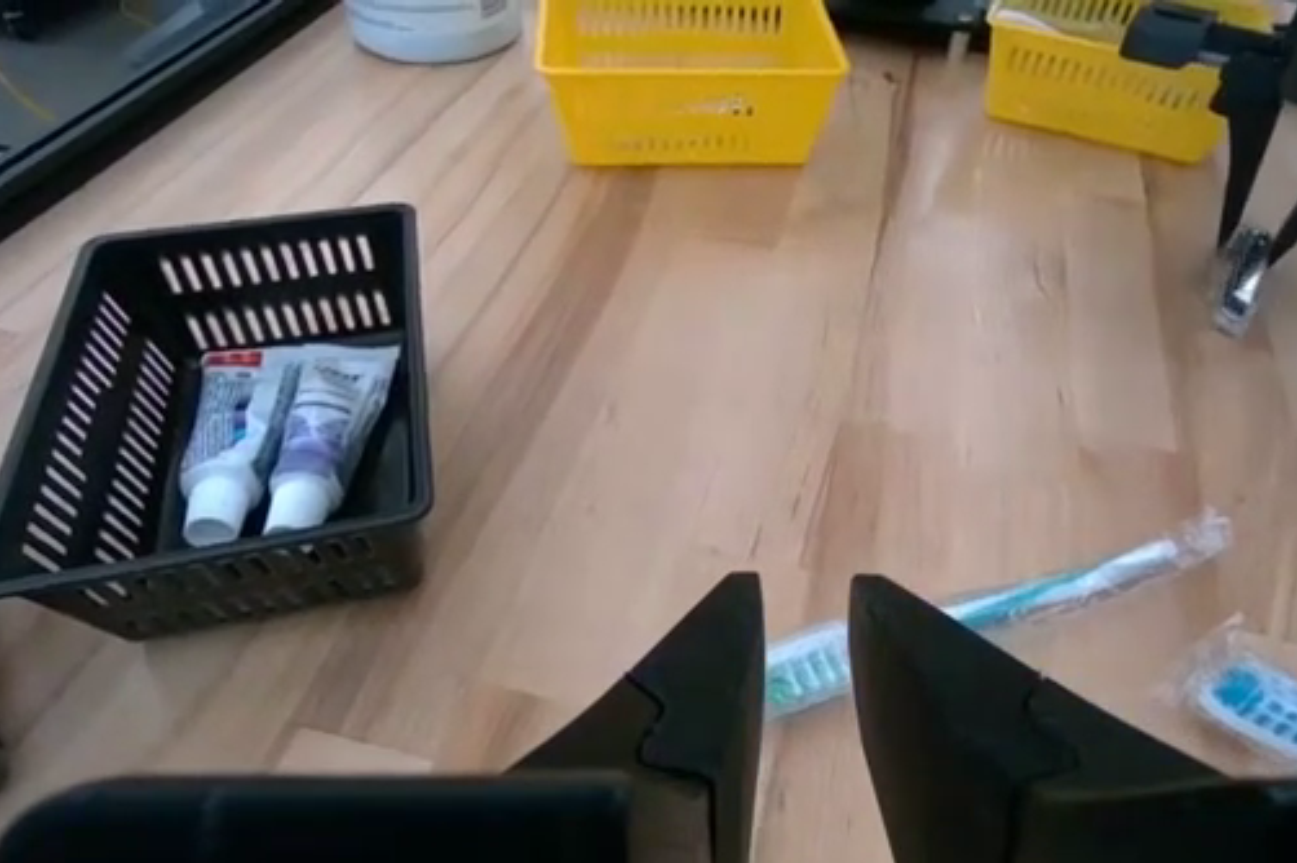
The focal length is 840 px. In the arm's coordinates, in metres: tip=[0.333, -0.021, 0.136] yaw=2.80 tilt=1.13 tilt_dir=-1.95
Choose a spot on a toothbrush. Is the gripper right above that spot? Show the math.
Toothbrush: at (998, 616)
Where the gripper would land: below the image
Offset right in the image ≈ 0.087 m
Offset up in the image ≈ 0.096 m
Image right, in the arm's axes = (cos(yaw), sin(yaw)) = (cos(2.80), sin(2.80)) = (-0.942, 0.335)
Image up, in the arm's axes = (-sin(yaw), cos(yaw)) = (-0.335, -0.942)
Move = offset right * image right + offset up * image up = 0.087 * (-0.942, 0.335) + 0.096 * (-0.335, -0.942) = (-0.114, -0.061) m
Goal = tip + move = (0.333, -0.021) + (-0.114, -0.061) = (0.219, -0.082) m
Length of the move = sqrt((-0.114)^2 + (-0.061)^2) = 0.129 m
Lined up (within 0.02 m)? 0.129 >= 0.02, so no
